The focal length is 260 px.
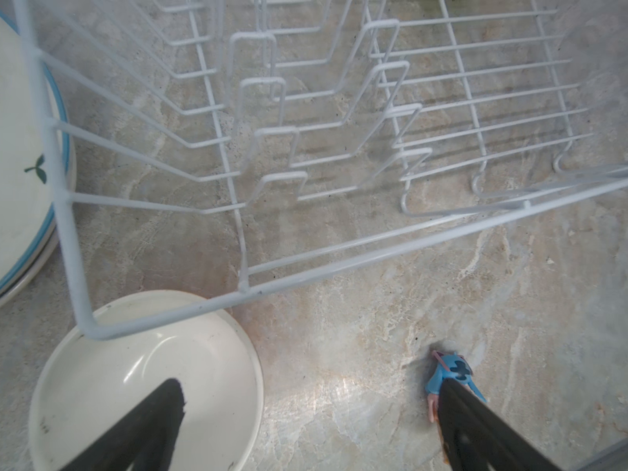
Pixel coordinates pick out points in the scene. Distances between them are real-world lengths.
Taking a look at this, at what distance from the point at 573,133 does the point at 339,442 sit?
38.9cm

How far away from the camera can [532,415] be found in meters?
0.251

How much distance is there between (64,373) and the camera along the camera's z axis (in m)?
0.143

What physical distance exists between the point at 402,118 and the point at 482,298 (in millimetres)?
180

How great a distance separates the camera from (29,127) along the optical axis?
16.2cm

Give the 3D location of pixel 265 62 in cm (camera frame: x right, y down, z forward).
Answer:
(-4.4, -14.3, 23.6)

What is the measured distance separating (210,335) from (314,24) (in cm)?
27.3

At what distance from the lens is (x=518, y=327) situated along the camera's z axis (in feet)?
0.850

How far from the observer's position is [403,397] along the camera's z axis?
0.746 feet

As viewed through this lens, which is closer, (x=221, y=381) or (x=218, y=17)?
(x=221, y=381)

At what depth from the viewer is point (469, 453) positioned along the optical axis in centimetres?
7.8

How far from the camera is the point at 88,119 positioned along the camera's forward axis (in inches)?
7.95

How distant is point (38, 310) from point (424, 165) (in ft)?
1.085

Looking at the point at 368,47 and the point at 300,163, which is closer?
the point at 300,163

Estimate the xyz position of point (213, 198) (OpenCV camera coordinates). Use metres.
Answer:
(-0.082, -0.028, 0.214)

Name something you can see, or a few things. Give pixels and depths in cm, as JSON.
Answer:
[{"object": "white bowl", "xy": [143, 367], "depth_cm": 19.0}]

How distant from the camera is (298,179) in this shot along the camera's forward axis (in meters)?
0.231
